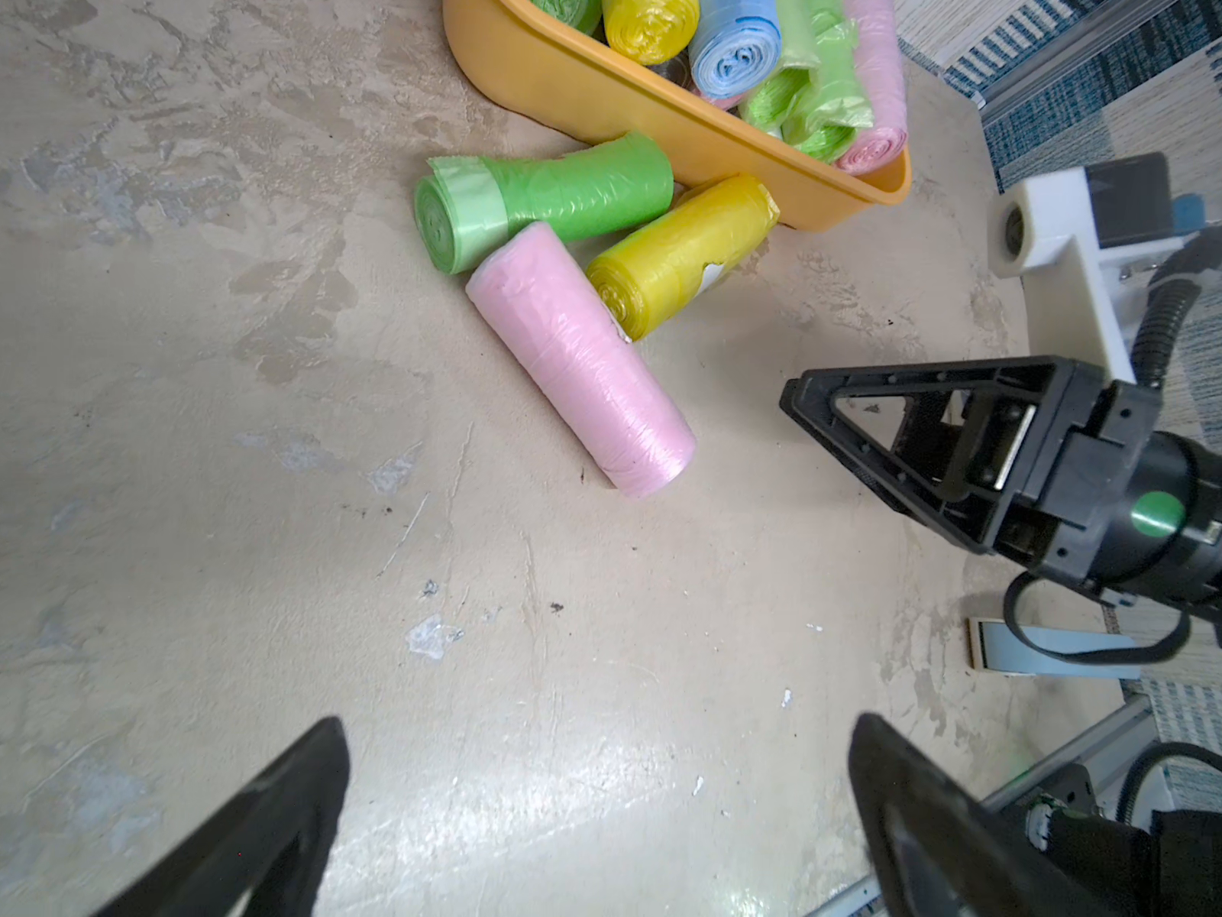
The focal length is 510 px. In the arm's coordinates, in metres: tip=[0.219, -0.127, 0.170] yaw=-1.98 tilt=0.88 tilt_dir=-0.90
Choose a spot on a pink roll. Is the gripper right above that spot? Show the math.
Pink roll: at (537, 300)
Spot straight below the gripper: (428, 660)
Error right in the image ≈ 0.028 m
Error up in the image ≈ 0.148 m
Image right, in the arm's axes = (cos(yaw), sin(yaw)) = (cos(-1.98), sin(-1.98)) = (-0.398, -0.917)
Image up, in the arm's axes = (-sin(yaw), cos(yaw)) = (0.917, -0.398)
Move = error right × image right + error up × image up = 0.028 × (-0.398, -0.917) + 0.148 × (0.917, -0.398) = (0.125, -0.085) m
Goal = tip + move = (0.219, -0.127) + (0.125, -0.085) = (0.344, -0.212) m
Distance to move = √(0.125² + (-0.085)²) = 0.151 m
Lined up (within 0.02 m)? 0.151 ≥ 0.02, so no
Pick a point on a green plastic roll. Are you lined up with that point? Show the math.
Green plastic roll: at (603, 189)
Spot straight below the gripper: (428, 660)
Error right in the image ≈ 0.063 m
Error up in the image ≈ 0.221 m
Image right, in the arm's axes = (cos(yaw), sin(yaw)) = (cos(-1.98), sin(-1.98)) = (-0.398, -0.917)
Image up, in the arm's axes = (-sin(yaw), cos(yaw)) = (0.917, -0.398)
Move = error right × image right + error up × image up = 0.063 × (-0.398, -0.917) + 0.221 × (0.917, -0.398) = (0.178, -0.146) m
Goal = tip + move = (0.219, -0.127) + (0.178, -0.146) = (0.397, -0.273) m
Distance to move = √(0.178² + (-0.146)²) = 0.230 m
Lined up (within 0.02 m)? 0.230 ≥ 0.02, so no
